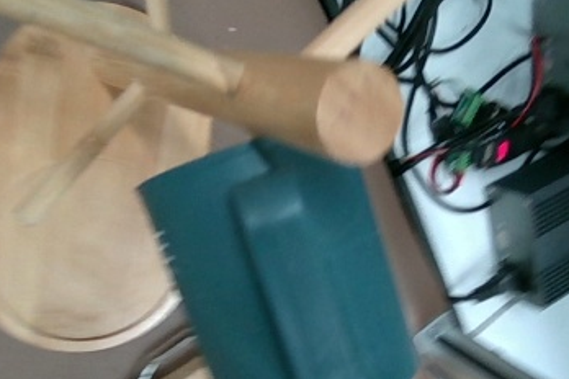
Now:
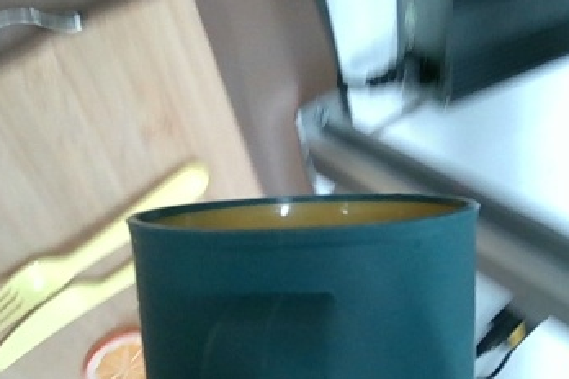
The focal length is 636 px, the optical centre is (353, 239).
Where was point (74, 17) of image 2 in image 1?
hidden
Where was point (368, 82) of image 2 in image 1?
[472, 292]
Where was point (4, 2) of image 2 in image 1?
hidden
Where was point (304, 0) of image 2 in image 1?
[414, 249]
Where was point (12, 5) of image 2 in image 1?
hidden
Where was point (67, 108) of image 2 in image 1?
hidden
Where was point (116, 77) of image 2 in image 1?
hidden
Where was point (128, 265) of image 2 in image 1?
out of view
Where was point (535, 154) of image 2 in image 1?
out of view
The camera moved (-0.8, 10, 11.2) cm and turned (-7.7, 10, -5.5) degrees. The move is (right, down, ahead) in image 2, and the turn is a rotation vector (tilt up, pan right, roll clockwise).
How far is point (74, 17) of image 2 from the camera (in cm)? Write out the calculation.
Same point in image 1: hidden, so can't triangulate
Depth by eye ≈ 34.0 cm
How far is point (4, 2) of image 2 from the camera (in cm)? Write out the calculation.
Same point in image 1: hidden, so can't triangulate
Depth by eye ≈ 32.5 cm
